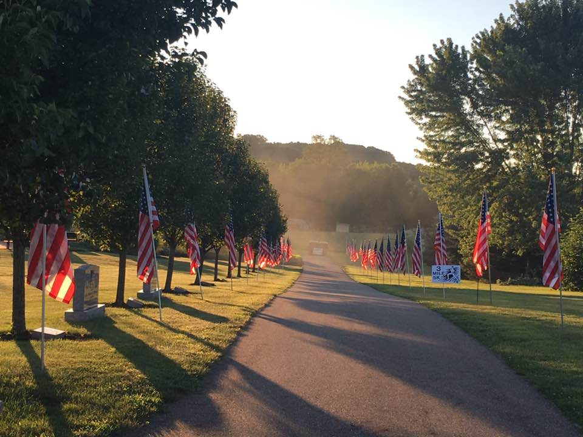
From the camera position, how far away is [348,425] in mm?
5887

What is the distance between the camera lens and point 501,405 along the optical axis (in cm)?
679

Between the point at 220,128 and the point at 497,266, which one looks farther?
the point at 497,266

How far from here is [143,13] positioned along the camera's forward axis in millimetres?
6672

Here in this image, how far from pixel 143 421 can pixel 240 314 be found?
31.9 ft

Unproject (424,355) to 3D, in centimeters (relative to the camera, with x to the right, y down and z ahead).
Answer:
(237, 245, 1009)

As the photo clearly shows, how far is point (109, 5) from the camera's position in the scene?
6.57 m

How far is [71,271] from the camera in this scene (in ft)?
30.3

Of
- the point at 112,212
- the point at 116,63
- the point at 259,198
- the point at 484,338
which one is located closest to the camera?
the point at 116,63

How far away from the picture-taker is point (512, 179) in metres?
38.8

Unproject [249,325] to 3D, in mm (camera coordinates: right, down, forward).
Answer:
(-1006, 2592, 13688)

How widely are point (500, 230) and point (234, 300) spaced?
2665 cm

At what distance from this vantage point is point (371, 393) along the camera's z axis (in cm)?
723

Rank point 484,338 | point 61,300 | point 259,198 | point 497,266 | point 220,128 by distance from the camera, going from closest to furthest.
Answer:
point 61,300 < point 484,338 < point 220,128 < point 259,198 < point 497,266

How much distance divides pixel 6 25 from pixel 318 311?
14400mm

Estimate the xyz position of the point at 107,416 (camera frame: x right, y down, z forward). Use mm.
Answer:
(-1902, 2046, 5840)

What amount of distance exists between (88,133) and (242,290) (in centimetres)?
2084

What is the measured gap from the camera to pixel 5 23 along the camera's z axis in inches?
174

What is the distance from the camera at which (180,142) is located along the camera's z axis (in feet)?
57.9

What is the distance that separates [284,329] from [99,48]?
27.1ft

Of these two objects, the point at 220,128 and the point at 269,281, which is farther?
the point at 269,281

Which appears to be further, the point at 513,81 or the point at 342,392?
the point at 513,81

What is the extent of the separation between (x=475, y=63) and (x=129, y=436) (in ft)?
129
